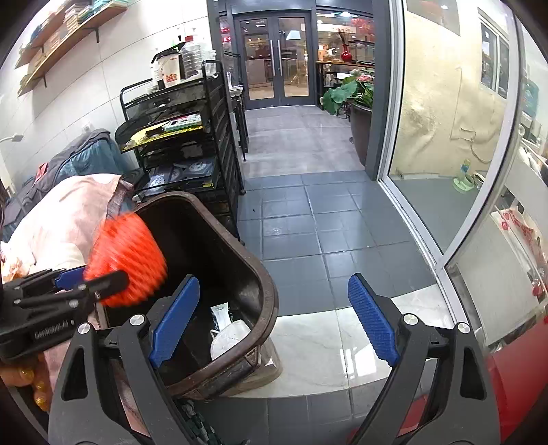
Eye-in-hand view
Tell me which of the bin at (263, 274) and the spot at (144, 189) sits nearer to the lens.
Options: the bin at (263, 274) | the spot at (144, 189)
the bin at (263, 274)
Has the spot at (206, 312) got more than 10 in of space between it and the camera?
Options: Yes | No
Yes
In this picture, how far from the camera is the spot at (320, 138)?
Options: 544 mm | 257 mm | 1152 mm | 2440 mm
2440 mm
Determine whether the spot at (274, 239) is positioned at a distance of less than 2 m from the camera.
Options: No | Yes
Yes
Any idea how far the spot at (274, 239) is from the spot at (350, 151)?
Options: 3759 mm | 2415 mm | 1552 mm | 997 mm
1552 mm
